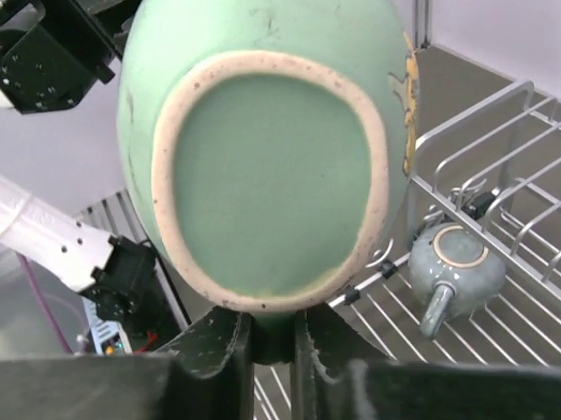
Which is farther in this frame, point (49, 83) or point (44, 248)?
point (44, 248)

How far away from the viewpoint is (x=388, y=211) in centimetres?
8.8

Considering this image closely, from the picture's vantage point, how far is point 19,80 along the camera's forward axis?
0.852 feet

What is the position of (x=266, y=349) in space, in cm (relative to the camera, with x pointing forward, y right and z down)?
(10.6, -0.3, 3.6)

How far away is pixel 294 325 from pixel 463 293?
14.17 inches

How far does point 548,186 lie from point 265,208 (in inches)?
25.73

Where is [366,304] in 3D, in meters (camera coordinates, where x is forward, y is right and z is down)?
(0.544, 0.112, 0.124)

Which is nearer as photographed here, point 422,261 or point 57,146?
point 422,261

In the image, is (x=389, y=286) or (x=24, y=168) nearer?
(x=389, y=286)

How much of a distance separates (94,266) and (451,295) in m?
0.38

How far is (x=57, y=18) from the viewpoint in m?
0.24

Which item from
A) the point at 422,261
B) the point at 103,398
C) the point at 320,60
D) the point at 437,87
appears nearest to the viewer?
the point at 103,398

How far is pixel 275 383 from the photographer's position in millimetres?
503

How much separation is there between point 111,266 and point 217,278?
44.8 cm

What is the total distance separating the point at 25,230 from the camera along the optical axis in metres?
0.44

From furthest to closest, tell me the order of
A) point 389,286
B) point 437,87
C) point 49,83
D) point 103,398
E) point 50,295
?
point 437,87 > point 50,295 > point 389,286 > point 49,83 > point 103,398

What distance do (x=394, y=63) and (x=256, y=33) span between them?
0.03m

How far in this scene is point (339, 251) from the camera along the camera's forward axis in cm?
8.8

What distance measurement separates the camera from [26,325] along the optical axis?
650 millimetres

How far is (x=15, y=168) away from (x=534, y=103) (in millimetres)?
909

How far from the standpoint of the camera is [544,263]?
0.51m

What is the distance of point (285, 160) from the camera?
0.08 metres

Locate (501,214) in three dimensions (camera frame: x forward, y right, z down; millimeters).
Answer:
(568, 303, 7)
